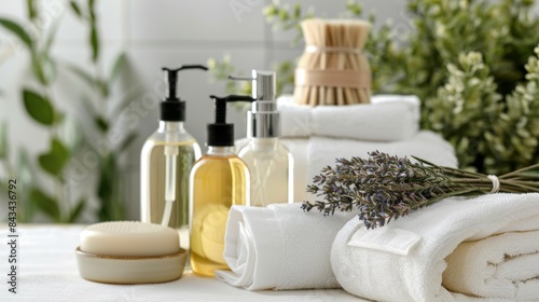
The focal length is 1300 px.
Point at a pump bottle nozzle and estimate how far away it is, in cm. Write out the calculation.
Location: (220, 122)
Edge pixels: (215, 146), (232, 95)
Span in pixels = sqrt((232 - 215)**2 + (146 - 95)**2) = 54 px
Physical span ~ 5.1 cm
Distance = focal length * physical span / span in pixels = 1300 * 5.1 / 54 = 122.8 cm
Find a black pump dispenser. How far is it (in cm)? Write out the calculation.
Location: (171, 98)
Edge pixels: (168, 121), (181, 66)
Span in pixels = sqrt((181 - 168)**2 + (121 - 66)**2) = 57 px
Physical span ~ 5.7 cm
Distance = focal length * physical span / span in pixels = 1300 * 5.7 / 57 = 130.0 cm
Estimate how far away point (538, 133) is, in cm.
169.8
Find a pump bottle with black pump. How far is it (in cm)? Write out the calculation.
Location: (168, 164)
Edge pixels: (175, 69), (181, 246)
Span in pixels = sqrt((181 - 175)**2 + (246 - 69)**2) = 177 px
Physical span ~ 17.8 cm
Distance = focal length * physical span / span in pixels = 1300 * 17.8 / 177 = 130.7 cm
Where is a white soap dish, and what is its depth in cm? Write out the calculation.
Location: (129, 254)
Edge pixels: (75, 251), (187, 255)
Span in pixels = sqrt((187 - 75)**2 + (255 - 251)**2) = 112 px
Physical span ~ 10.3 cm
Distance = focal length * physical span / span in pixels = 1300 * 10.3 / 112 = 119.6 cm
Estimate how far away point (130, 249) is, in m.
1.204
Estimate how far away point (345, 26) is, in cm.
148.9
